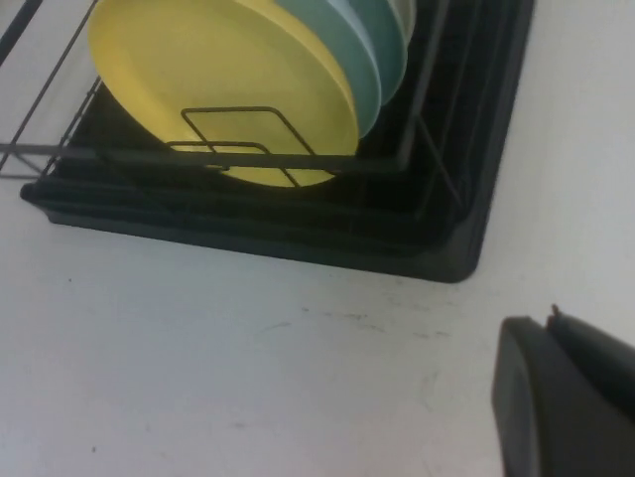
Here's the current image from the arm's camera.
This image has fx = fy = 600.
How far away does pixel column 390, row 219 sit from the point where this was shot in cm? 39.2 cm.
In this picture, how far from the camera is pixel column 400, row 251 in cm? 38.4 cm.
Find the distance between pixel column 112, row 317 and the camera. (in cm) 50.7 cm.
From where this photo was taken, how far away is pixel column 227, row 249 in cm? 48.7 cm.
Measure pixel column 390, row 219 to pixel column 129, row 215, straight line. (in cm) 23.3 cm.
